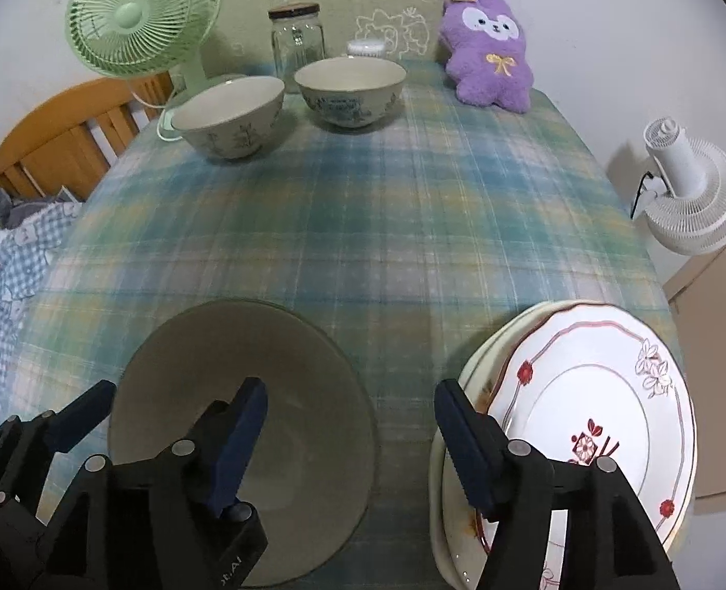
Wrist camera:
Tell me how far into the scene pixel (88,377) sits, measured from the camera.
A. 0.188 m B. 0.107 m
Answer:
A
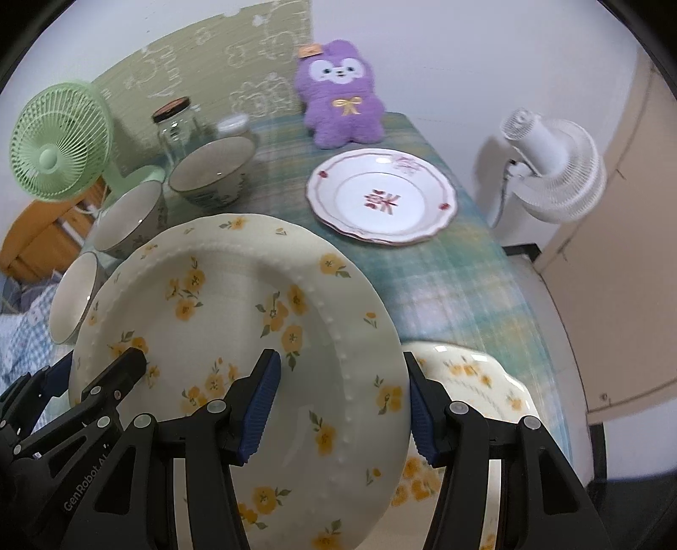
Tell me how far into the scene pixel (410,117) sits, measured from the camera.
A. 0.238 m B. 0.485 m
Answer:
B
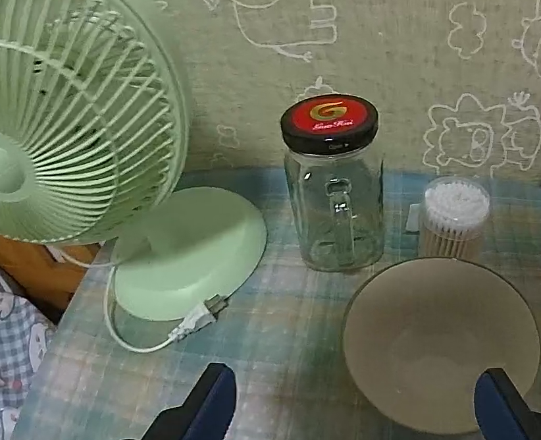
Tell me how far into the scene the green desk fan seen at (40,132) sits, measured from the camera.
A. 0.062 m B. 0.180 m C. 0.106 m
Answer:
B
